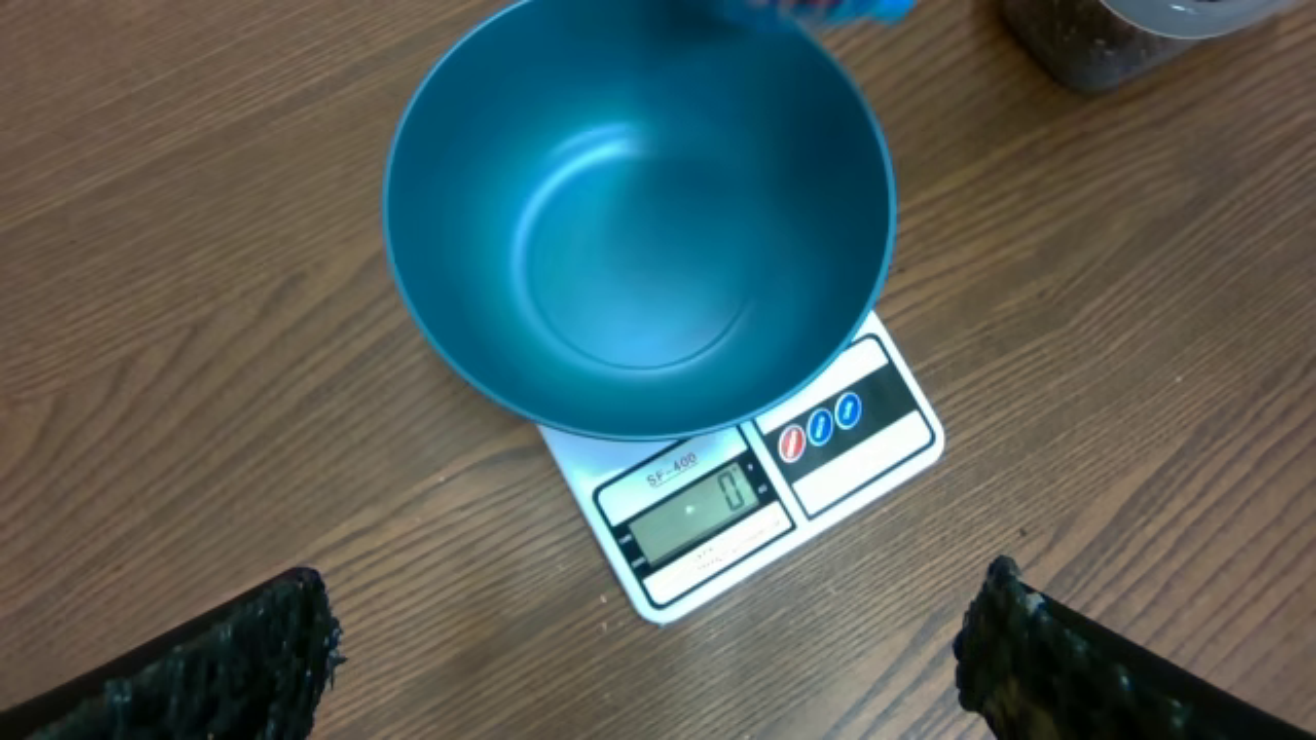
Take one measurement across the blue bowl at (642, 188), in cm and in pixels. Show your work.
Real size ≈ 16.6 cm
Edge pixels: (385, 219), (893, 219)
Apparent size = 893 - 385 = 508 px
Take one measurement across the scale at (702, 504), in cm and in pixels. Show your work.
Real size ≈ 15.1 cm
Edge pixels: (594, 531), (905, 367)
Apparent size = sqrt((905 - 594)^2 + (531 - 367)^2) = 352 px
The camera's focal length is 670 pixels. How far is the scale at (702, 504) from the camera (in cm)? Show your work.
Distance = focal length * real size / apparent size = 670 * 15.1 / 352 = 28.7 cm
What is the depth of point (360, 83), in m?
0.343
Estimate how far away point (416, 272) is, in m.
0.220
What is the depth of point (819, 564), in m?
0.289
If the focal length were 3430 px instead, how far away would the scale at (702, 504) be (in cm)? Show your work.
Distance = focal length * real size / apparent size = 3430 * 15.1 / 352 = 147.1 cm
